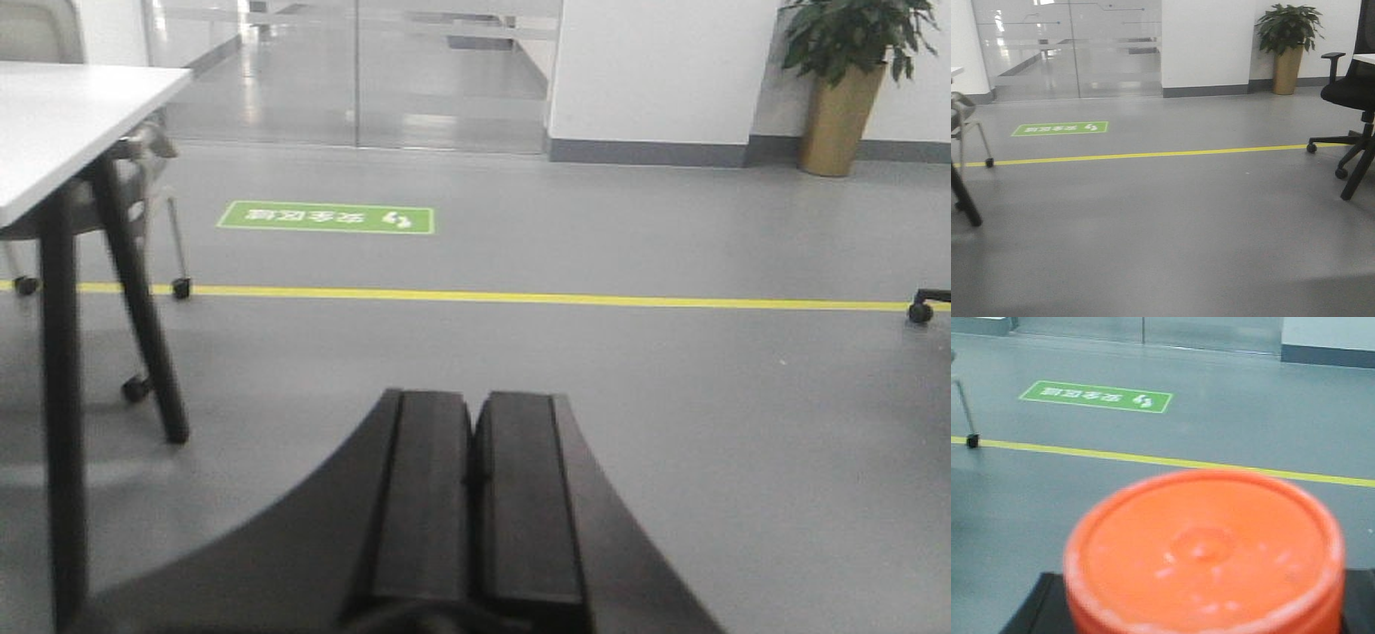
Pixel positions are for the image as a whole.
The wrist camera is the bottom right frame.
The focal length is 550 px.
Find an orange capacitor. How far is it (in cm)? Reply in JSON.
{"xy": [1204, 566], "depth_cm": 8.6}
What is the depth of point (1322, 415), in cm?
279.5
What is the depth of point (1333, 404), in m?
2.935
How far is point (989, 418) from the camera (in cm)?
262.8
